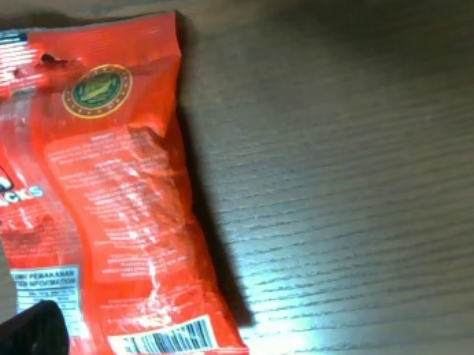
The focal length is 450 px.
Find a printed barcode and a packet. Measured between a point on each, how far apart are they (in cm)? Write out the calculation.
Printed barcode: pixel (184, 337), depth: about 19.2 cm
Packet: pixel (51, 98), depth: about 18.2 cm
Offset in the image plane: about 11.5 cm
Depth offset = 19.2 - 18.2 = 1.0 cm
Distance = sqrt(offset in the image plane^2 + depth offset^2) = sqrt(11.5^2 + 1.0^2) = 11.5 cm
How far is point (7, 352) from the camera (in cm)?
7.6
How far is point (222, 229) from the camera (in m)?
0.21
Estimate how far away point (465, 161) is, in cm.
20.3
